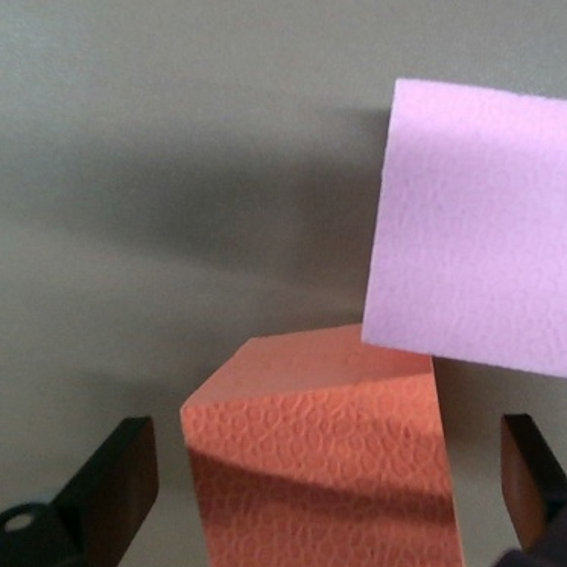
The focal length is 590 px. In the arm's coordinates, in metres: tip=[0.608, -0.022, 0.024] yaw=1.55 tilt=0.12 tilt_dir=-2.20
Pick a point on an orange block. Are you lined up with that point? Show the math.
Orange block: at (315, 443)
Where the gripper would land: (329, 423)
Offset right in the picture ≈ 0.002 m
Offset up in the picture ≈ 0.009 m (as if seen from straight overhead; perspective puts the point's pixel below the landing spot)
Picture right, in the arm's axes = (cos(yaw), sin(yaw)) = (cos(1.55), sin(1.55)) = (0.021, 1.000)
Picture up, in the arm's axes = (-sin(yaw), cos(yaw)) = (-1.000, 0.021)
Move = offset right × picture right + offset up × picture up = 0.002 × (0.021, 1.000) + 0.009 × (-1.000, 0.021) = (-0.009, 0.002) m
New position = tip + move = (0.608, -0.022) + (-0.009, 0.002) = (0.599, -0.020) m
Length of the move = √((-0.009)² + 0.002²) = 0.009 m
Lined up (within 0.02 m)? 0.009 < 0.02, so yes
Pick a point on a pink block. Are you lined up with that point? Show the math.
Pink block: at (522, 199)
Where the gripper would land: (329, 423)
Offset right in the picture ≈ 0.048 m
Offset up in the picture ≈ 0.063 m
Picture right, in the arm's axes = (cos(yaw), sin(yaw)) = (cos(1.55), sin(1.55)) = (0.021, 1.000)
Picture up, in the arm's axes = (-sin(yaw), cos(yaw)) = (-1.000, 0.021)
Move = offset right × picture right + offset up × picture up = 0.048 × (0.021, 1.000) + 0.063 × (-1.000, 0.021) = (-0.062, 0.049) m
New position = tip + move = (0.608, -0.022) + (-0.062, 0.049) = (0.546, 0.027) m
Length of the move = √((-0.062)² + 0.049²) = 0.079 m
Lined up (within 0.02 m)? 0.079 ≥ 0.02, so no
